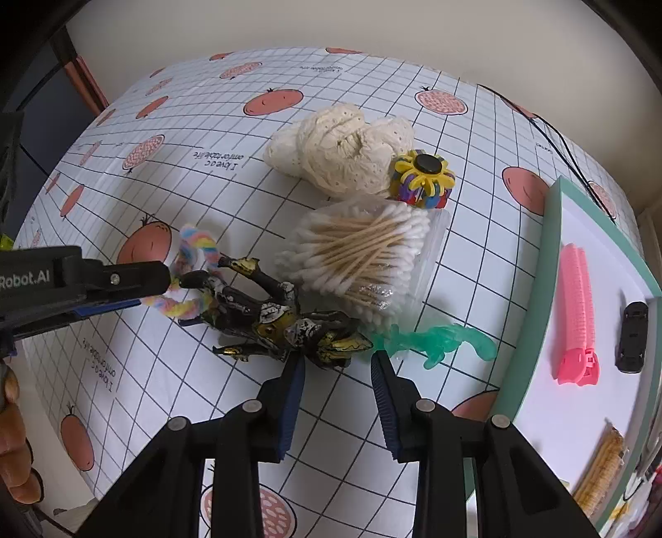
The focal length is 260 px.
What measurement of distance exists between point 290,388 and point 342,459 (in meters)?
0.074

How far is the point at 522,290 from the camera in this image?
150 mm

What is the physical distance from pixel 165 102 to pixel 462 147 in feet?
1.511

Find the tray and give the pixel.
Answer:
(555, 232)

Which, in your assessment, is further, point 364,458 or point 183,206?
point 183,206

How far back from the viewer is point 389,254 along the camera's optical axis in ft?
0.444

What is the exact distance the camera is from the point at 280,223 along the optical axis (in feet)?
0.570

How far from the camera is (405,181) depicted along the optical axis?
0.136 metres

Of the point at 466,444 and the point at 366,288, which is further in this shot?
the point at 366,288

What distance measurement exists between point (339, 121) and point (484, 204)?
130 mm

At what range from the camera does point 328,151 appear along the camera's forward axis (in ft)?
0.502

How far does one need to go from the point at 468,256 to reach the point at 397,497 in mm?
167

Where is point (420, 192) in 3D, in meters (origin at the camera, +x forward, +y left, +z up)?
(0.140, -0.052, 0.059)

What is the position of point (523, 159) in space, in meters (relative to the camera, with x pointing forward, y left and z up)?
(0.192, -0.205, 0.142)

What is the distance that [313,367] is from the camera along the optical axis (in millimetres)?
143

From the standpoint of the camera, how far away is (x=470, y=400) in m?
0.131

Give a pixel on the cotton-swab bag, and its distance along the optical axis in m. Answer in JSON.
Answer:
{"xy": [356, 257], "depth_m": 0.136}

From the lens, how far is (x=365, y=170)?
0.153 metres

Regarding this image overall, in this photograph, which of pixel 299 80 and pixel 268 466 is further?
pixel 299 80
